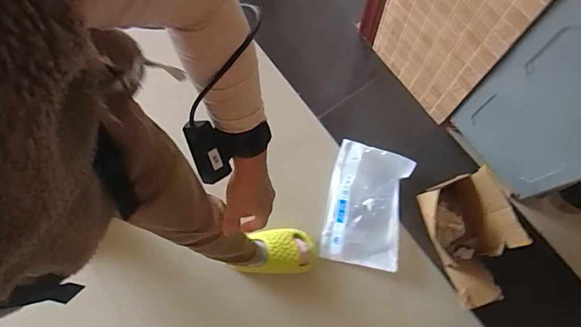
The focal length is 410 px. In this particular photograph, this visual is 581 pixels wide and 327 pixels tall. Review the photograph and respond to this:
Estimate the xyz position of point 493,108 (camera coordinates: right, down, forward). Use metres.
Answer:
(0.488, -0.134, 0.990)

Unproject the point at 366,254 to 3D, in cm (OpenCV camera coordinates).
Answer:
(20.4, 24.5, 110.9)

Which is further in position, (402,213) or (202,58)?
(402,213)

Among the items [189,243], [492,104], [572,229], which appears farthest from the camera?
[572,229]

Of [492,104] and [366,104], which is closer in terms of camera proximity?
[492,104]

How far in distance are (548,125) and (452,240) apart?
1.231ft

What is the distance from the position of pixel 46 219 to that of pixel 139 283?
1014 mm

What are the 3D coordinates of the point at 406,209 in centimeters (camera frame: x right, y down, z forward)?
(32.1, 12.6, 113.6)

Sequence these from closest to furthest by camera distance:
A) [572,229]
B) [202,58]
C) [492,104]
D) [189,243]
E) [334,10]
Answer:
[202,58]
[189,243]
[492,104]
[572,229]
[334,10]

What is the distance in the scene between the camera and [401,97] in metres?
1.223

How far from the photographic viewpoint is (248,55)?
1.379ft

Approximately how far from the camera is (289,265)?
1086mm

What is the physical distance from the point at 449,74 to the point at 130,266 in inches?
39.94

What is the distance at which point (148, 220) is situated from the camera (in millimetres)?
654

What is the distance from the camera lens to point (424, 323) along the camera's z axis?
114.0 centimetres

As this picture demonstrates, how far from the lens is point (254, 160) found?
0.515 metres

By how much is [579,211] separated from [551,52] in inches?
22.66

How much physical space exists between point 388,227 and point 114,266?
78.0 centimetres

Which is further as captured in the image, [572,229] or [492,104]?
[572,229]

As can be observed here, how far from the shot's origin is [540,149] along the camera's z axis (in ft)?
3.030

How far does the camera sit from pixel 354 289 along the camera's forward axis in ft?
4.013

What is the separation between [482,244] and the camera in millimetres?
1057

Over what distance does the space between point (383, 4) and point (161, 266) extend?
97.8 cm
